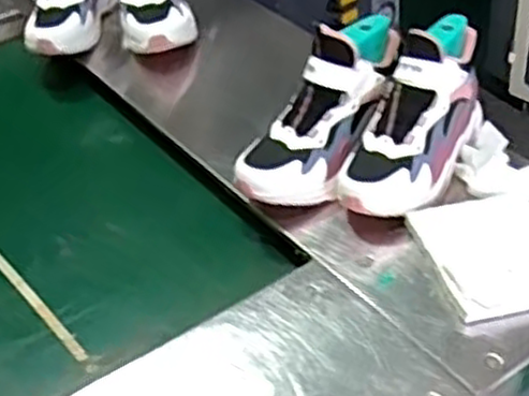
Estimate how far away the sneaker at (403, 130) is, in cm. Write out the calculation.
Opposite edges: (465, 16), (371, 217)
Actual size across the line of sight ≈ 24.3 cm
Apparent size = √((465 − 371)² + (217 − 16)²) = 222 px
Focal length ≈ 800 px
Depth = focal length × actual size / apparent size = 800 × 24.3 / 222 = 87.6 cm
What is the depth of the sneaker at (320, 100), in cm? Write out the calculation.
Opposite edges: (370, 14), (279, 206)
Actual size across the line of sight ≈ 23.4 cm
Apparent size = √((370 − 279)² + (206 − 14)²) = 212 px
Depth = focal length × actual size / apparent size = 800 × 23.4 / 212 = 88.3 cm
